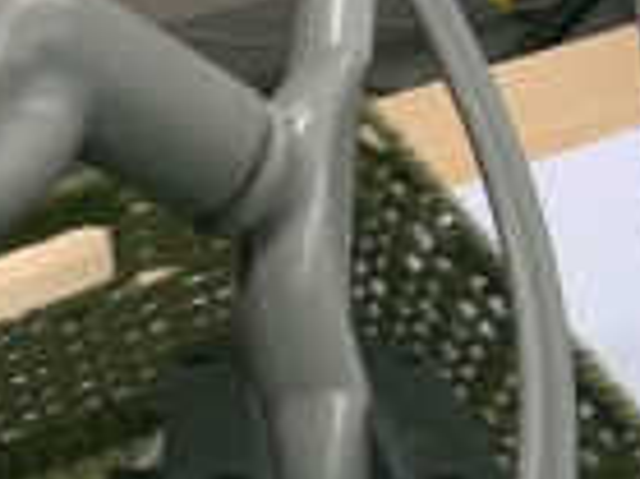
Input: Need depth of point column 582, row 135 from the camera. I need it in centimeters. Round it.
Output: 55 cm
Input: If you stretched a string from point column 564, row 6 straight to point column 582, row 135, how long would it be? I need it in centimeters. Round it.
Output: 118 cm
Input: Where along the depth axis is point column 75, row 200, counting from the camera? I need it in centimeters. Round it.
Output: 31 cm
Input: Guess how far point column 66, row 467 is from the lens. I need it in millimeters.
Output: 365 mm
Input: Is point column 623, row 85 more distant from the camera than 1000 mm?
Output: no
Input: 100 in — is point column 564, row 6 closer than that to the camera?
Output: yes
